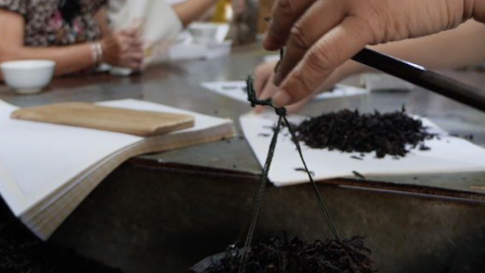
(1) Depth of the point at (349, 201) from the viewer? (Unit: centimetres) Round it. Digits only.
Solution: 53
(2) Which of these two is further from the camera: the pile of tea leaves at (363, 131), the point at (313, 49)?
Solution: pile of tea leaves at (363, 131)
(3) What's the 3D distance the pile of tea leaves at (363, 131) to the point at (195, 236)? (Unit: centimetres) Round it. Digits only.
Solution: 21
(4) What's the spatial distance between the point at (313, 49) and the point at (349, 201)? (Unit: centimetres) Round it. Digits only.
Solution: 20
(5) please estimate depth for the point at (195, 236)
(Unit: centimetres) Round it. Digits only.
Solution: 56
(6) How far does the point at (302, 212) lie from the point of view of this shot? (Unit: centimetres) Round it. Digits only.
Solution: 53
